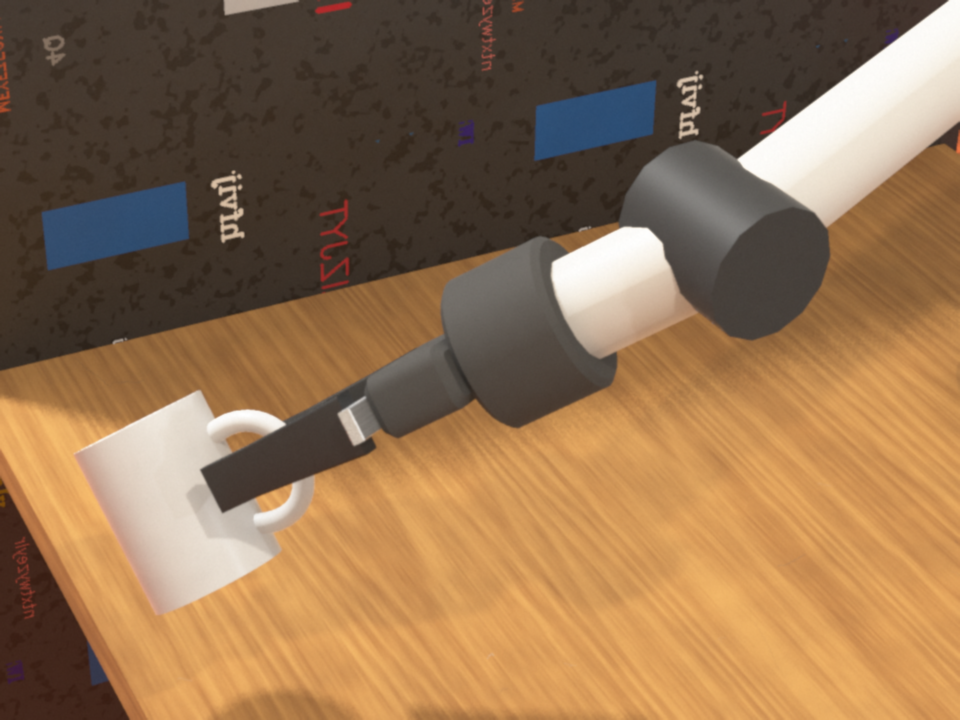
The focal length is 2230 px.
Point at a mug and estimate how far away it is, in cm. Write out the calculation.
Location: (181, 503)
Edges: (164, 408), (248, 572)
Apparent size = √((248 - 164)² + (572 - 408)²) = 184 px
True size ≈ 8.3 cm
Distance from the camera = focal length × true size / apparent size = 2230 × 8.3 / 184 = 100.6 cm
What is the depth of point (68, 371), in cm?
133.0
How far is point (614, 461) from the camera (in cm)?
126.2
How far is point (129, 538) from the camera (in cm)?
101.0
